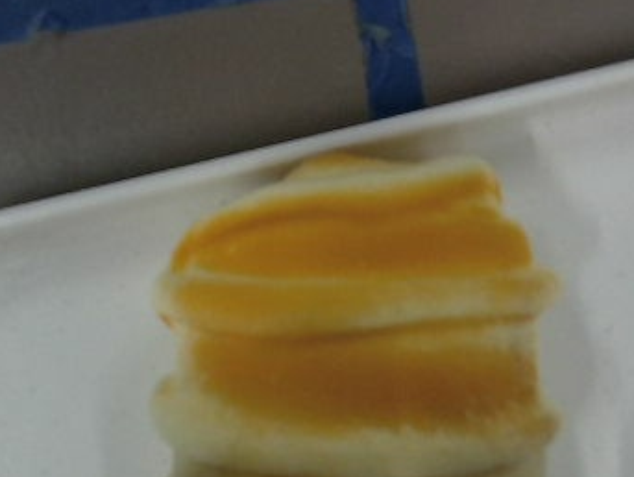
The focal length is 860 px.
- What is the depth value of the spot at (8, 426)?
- About 16.0 centimeters.
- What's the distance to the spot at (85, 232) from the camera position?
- Roughly 15.5 centimeters.
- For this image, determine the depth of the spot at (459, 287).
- Maybe 12.5 centimeters.
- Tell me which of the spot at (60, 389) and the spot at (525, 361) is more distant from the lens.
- The spot at (60, 389) is the farther one.
